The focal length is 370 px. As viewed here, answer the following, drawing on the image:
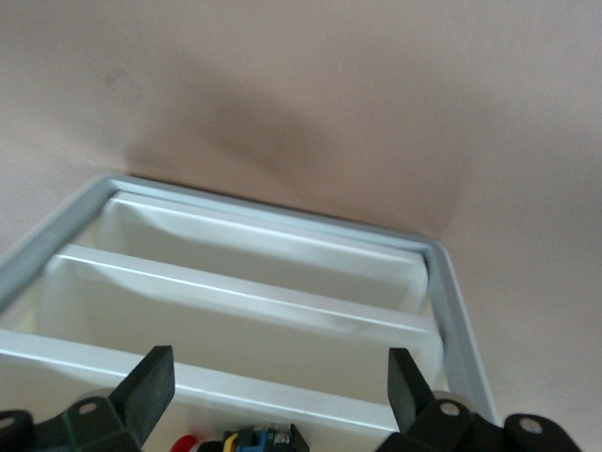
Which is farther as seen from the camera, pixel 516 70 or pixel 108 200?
pixel 108 200

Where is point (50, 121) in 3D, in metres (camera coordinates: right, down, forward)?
(-0.197, -0.085, 0.280)

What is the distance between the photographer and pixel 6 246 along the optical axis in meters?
0.378

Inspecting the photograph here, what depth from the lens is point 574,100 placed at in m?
0.222

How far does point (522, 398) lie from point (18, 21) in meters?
0.578

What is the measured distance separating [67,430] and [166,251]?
0.741ft

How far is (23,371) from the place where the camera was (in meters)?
0.187

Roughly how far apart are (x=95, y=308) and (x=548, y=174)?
0.331 m

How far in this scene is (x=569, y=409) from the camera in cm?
41.5

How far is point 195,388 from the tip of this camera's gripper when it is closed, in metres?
0.052

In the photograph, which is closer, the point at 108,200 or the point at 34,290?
the point at 34,290

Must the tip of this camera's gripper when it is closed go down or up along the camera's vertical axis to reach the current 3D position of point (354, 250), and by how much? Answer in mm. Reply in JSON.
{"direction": "up", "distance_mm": 46}

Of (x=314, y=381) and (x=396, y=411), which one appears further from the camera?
(x=314, y=381)

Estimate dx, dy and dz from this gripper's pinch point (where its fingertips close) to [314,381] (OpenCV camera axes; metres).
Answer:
(0.019, 0.055, 0.116)

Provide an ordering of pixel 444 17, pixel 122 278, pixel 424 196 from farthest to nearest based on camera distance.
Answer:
pixel 424 196 → pixel 122 278 → pixel 444 17

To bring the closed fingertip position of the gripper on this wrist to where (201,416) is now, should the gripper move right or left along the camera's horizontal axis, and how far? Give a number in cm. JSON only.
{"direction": "left", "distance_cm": 4.5}

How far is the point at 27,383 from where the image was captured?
0.194 m

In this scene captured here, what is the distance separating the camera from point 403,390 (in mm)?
127

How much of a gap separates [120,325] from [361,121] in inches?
8.83

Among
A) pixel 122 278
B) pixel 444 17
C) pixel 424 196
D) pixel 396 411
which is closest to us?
pixel 396 411

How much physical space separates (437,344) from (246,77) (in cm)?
21.4

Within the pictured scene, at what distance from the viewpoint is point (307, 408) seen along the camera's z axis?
184mm

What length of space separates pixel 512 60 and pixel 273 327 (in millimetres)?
223

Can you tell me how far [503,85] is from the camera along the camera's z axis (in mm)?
222

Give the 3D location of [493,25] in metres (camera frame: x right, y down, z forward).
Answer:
(0.107, -0.115, 0.204)

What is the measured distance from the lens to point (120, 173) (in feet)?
0.991

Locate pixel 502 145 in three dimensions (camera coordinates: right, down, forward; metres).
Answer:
(0.134, -0.057, 0.245)
